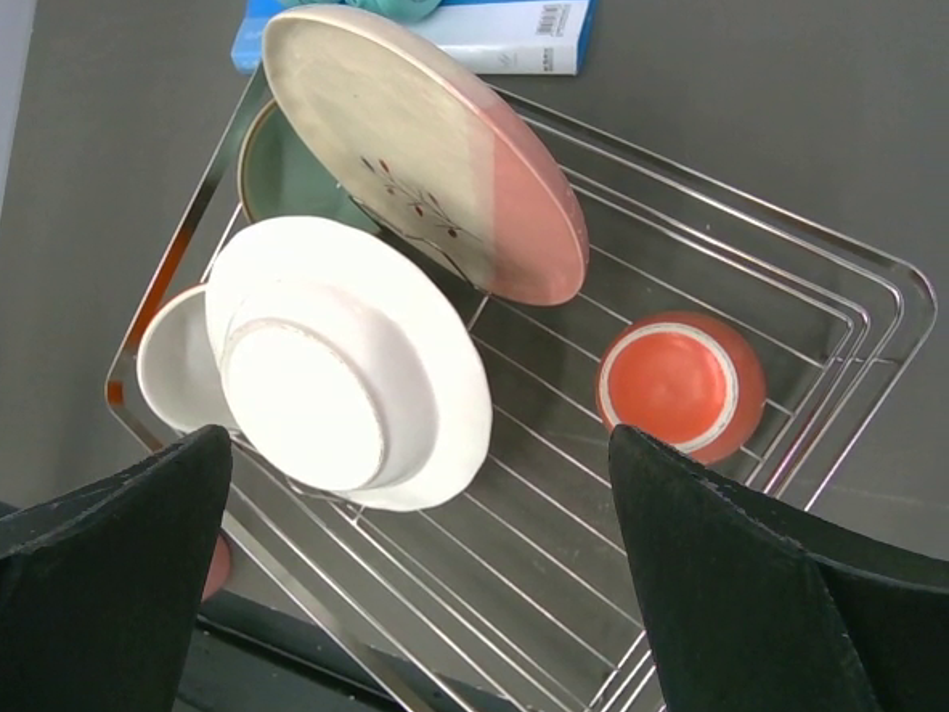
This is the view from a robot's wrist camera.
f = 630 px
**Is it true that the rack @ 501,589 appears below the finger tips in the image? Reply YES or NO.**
YES

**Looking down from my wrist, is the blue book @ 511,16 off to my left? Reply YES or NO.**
NO

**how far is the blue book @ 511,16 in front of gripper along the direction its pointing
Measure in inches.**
~15.4 in

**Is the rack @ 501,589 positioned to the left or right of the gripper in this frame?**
Right

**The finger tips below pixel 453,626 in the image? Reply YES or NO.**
NO

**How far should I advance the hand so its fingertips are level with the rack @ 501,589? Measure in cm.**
~7.1 cm

